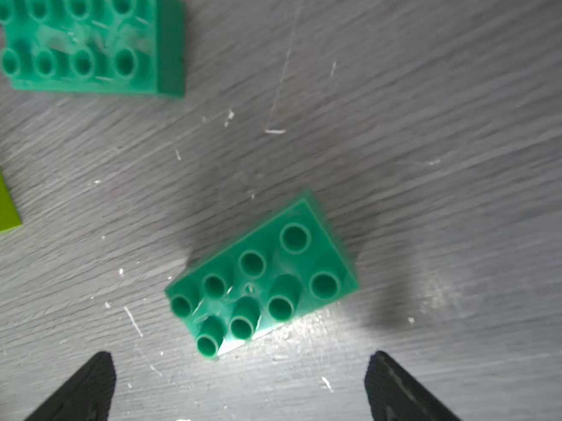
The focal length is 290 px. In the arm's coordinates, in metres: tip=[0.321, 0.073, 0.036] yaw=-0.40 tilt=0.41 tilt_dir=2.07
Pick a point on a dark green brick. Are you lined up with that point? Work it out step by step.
Dark green brick: pixel (263, 280)
Spot straight below the gripper: (267, 318)
Error right in the picture ≈ 0.002 m
Error up in the picture ≈ 0.025 m
Picture right, in the arm's axes = (cos(yaw), sin(yaw)) = (cos(-0.40), sin(-0.40)) = (0.921, -0.389)
Picture up, in the arm's axes = (-sin(yaw), cos(yaw)) = (0.389, 0.921)
Move = error right × picture right + error up × picture up = 0.002 × (0.921, -0.389) + 0.025 × (0.389, 0.921) = (0.012, 0.022) m
Goal = tip + move = (0.321, 0.073) + (0.012, 0.022) = (0.333, 0.095) m
Length of the move = √(0.012² + 0.022²) = 0.025 m
Lined up (within 0.02 m)? 0.025 ≥ 0.02, so no
